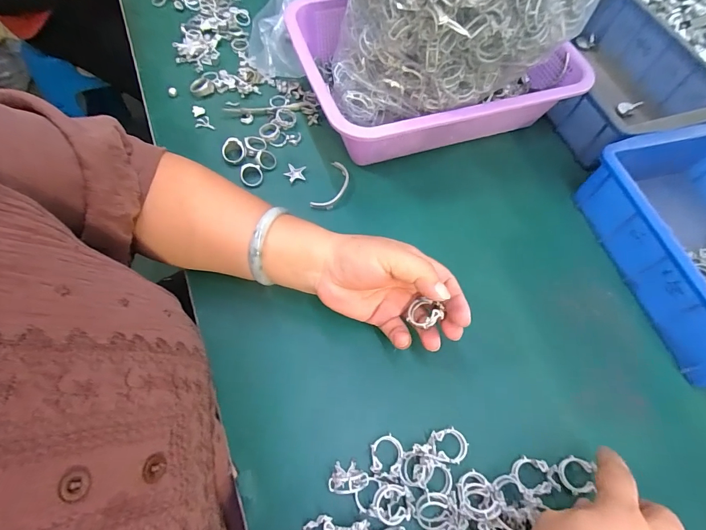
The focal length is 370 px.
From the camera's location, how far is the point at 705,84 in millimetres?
439

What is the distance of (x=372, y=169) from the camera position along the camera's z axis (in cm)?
42.6

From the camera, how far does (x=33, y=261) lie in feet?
0.612

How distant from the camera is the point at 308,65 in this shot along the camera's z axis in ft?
1.224

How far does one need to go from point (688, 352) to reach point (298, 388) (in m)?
0.348

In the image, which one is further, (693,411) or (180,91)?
(180,91)

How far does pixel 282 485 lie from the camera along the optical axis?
0.920ft

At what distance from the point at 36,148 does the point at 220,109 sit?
0.836 ft

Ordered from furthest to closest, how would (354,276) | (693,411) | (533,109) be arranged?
(533,109), (693,411), (354,276)

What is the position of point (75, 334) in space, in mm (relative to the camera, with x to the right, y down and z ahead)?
(-143, 36, 189)

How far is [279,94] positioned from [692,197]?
51.3 cm

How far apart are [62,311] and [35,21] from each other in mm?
856

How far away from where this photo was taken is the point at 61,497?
0.166 m

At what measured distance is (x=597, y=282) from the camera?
38.0 centimetres

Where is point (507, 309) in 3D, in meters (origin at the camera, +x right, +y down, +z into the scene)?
(0.150, 0.043, 0.356)

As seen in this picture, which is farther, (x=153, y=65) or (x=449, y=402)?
(x=153, y=65)

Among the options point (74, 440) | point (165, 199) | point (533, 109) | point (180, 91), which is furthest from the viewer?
point (180, 91)

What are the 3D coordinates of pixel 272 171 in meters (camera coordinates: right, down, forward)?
(-0.089, -0.104, 0.407)

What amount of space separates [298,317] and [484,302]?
180 millimetres

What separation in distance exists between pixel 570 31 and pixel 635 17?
283 millimetres

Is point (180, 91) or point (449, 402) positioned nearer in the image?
point (449, 402)

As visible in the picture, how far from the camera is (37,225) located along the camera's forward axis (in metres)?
0.199

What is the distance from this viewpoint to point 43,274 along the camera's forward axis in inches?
7.40
